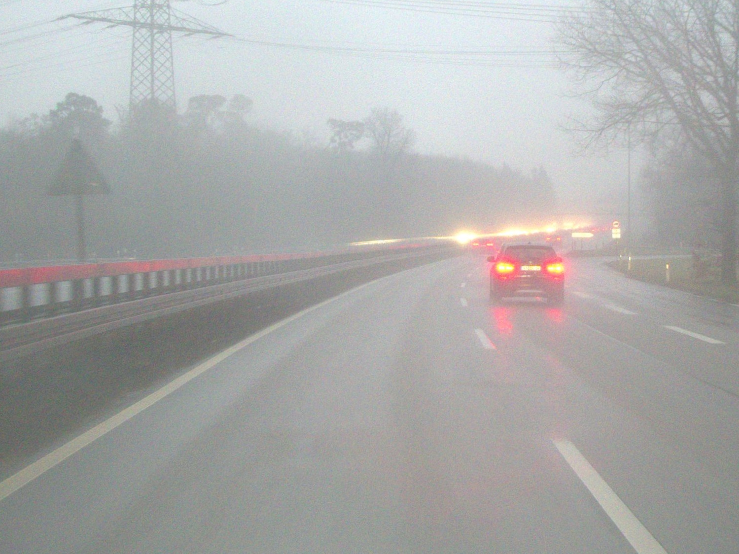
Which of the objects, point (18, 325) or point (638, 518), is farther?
point (18, 325)

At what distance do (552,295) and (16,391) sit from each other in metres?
28.5

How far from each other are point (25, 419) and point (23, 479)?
3.05 metres

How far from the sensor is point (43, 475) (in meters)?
10.9

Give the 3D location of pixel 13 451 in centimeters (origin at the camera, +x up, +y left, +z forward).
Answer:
(-123, 254, 1208)

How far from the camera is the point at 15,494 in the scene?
33.5 ft

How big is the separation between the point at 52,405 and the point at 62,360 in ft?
14.2

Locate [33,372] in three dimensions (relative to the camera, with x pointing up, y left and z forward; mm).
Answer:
(-1007, 3568, 17997)

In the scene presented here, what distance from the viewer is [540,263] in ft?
140

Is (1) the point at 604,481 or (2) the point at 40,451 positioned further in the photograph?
(2) the point at 40,451

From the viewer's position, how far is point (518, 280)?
42.6 m

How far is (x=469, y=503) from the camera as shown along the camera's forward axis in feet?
32.9

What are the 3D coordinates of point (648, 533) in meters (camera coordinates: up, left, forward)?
(-1.39, -1.52, 9.17)

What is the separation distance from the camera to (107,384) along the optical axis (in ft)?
55.8

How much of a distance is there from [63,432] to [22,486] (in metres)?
3.03

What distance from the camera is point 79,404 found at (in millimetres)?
15434

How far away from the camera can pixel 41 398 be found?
15.3 m

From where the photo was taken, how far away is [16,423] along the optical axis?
44.8ft

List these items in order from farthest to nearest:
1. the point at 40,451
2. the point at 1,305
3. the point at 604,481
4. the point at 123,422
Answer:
the point at 1,305, the point at 123,422, the point at 40,451, the point at 604,481

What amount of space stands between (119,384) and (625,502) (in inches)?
316

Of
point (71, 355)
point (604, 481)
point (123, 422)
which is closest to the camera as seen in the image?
point (604, 481)

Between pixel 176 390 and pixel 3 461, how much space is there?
6026mm

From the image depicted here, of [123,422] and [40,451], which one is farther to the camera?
[123,422]
